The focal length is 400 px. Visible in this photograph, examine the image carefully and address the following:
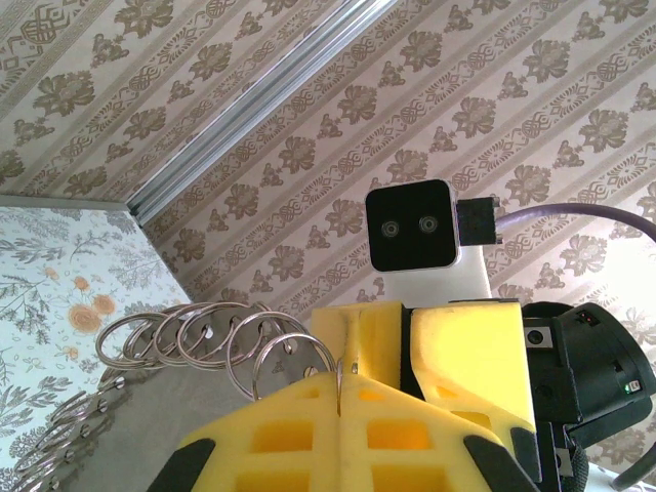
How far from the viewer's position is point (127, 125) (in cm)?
56.6

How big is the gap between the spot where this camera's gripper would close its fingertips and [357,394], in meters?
0.016

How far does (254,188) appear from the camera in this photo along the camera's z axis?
0.732 m

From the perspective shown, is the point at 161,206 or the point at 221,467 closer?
the point at 221,467

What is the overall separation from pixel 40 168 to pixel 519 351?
0.623 m

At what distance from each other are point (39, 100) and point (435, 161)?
21.55 inches

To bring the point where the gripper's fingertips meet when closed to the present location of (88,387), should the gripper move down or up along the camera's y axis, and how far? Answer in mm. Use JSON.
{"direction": "down", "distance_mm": 118}

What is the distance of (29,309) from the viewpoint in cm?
42.6

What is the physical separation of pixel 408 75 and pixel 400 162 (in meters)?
0.145

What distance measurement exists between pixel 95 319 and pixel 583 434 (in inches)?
20.12

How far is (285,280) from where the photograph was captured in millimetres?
731

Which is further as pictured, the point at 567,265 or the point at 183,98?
the point at 567,265

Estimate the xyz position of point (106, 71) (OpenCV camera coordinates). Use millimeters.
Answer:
(-262, -204, 460)

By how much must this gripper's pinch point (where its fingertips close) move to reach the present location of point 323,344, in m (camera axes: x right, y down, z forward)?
(-0.004, -0.007, 0.017)

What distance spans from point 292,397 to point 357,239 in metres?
0.626

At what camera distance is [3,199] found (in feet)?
1.639

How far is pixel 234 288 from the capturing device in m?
0.752

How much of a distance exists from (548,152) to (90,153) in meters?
0.694

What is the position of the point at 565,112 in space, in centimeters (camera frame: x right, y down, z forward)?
(36.9, -21.2, 62.3)

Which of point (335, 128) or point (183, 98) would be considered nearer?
point (183, 98)

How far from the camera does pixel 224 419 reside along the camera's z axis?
0.070m

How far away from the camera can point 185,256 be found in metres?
0.768

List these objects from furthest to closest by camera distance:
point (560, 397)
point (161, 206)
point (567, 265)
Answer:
point (161, 206), point (567, 265), point (560, 397)

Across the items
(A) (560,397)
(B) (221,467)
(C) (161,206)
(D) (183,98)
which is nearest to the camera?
(B) (221,467)

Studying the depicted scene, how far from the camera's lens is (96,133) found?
539 millimetres

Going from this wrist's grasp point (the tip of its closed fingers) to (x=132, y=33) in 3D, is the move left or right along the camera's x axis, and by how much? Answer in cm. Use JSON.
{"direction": "left", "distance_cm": 22.3}

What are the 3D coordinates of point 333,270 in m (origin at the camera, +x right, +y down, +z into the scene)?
(0.004, 0.042, 0.712)
